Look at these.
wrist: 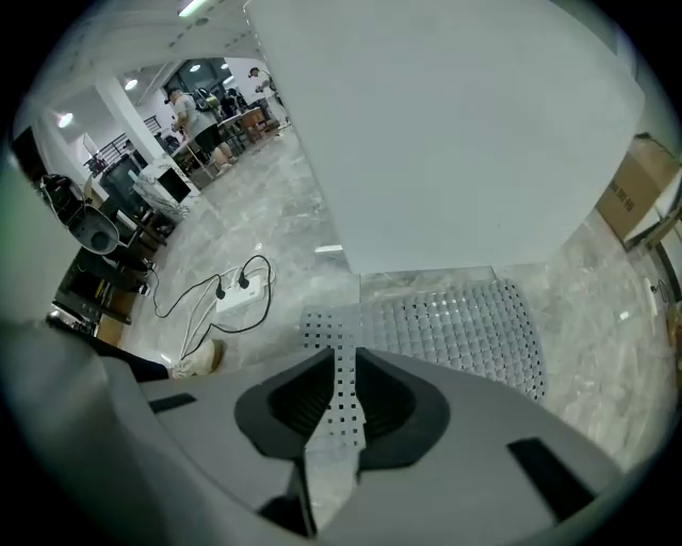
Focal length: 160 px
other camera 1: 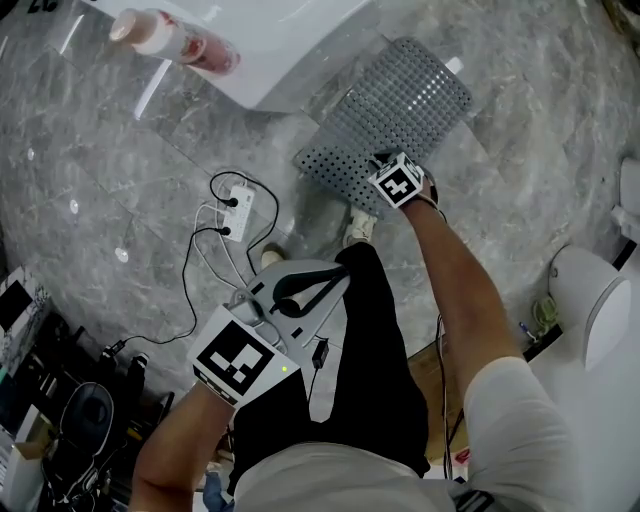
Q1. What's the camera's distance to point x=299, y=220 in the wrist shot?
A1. approx. 69.5 cm

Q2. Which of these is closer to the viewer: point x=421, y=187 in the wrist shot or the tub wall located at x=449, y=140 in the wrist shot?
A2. the tub wall located at x=449, y=140 in the wrist shot

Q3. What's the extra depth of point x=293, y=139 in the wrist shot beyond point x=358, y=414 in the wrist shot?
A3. approx. 142.4 cm

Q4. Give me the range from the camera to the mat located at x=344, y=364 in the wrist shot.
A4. approx. 36.6 cm

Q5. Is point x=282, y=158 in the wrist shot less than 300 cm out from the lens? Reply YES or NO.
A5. YES

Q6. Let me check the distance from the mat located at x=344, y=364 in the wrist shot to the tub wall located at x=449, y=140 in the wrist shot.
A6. approx. 47.2 cm

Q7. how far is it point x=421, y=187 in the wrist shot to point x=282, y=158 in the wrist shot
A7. approx. 163.4 cm

